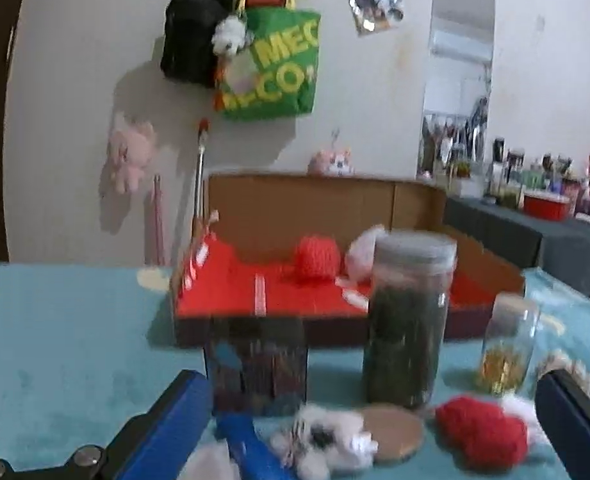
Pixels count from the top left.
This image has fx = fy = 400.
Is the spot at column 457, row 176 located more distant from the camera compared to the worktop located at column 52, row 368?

yes

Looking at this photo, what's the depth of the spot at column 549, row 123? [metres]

1.438 metres

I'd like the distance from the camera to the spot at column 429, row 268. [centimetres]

23.6 centimetres

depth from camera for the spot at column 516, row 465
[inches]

7.6 inches

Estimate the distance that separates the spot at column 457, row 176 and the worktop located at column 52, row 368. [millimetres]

1460 millimetres

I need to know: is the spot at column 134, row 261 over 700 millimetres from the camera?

yes

